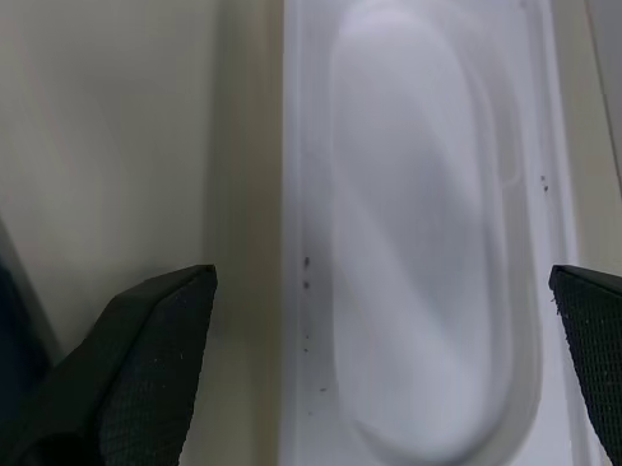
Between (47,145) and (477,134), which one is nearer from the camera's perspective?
(47,145)

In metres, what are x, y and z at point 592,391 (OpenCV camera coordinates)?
(0.048, 0.027, 0.083)

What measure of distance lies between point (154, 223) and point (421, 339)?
6.7cm

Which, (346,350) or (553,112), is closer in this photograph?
(346,350)

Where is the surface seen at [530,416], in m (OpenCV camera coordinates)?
(0.057, 0.048, 0.125)

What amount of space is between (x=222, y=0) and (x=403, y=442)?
109mm

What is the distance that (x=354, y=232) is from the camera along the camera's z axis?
11.8 centimetres

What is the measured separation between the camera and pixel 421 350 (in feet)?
0.394

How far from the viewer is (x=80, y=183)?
0.325 feet

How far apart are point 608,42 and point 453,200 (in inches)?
3.80

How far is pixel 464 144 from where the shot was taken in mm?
141

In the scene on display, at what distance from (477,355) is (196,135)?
0.087 m

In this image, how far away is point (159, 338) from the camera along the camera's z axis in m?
0.073

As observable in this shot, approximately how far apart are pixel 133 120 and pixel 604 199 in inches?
5.74

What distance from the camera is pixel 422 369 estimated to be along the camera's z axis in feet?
0.391

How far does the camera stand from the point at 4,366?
86 mm

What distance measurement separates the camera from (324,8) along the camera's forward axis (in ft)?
0.402

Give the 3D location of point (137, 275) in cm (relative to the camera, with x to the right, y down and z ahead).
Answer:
(-3.4, 0.8, 10.0)

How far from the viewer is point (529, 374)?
0.129m

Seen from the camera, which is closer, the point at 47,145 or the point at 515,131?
the point at 47,145

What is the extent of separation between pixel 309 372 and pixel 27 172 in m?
0.065
